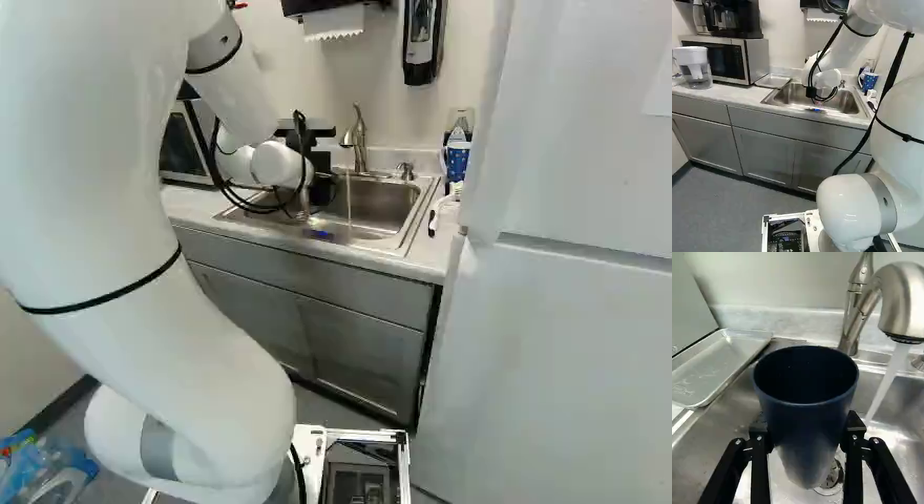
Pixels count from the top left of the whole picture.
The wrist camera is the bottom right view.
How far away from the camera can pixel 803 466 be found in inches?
4.39

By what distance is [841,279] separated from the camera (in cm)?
32.9

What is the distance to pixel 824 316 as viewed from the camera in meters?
0.382

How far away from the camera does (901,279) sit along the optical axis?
100 millimetres

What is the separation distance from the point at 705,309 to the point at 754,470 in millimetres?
536

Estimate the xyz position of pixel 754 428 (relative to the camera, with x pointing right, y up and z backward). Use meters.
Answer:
(-0.041, -0.048, -0.119)

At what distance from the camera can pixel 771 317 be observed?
43.9 centimetres

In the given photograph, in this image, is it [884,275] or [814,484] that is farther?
[814,484]

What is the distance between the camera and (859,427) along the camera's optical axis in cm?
11.6

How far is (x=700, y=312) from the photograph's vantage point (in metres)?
0.431

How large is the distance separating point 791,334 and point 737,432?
353mm

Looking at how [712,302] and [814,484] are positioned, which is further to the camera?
[712,302]

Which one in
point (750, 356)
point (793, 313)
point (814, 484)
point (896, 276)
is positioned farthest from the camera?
point (793, 313)

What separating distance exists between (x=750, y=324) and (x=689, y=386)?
289 millimetres

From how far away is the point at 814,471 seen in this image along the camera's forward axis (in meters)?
0.121

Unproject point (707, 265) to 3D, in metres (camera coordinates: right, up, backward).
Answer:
(-0.289, 0.362, -0.420)

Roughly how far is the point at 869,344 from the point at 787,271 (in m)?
0.318
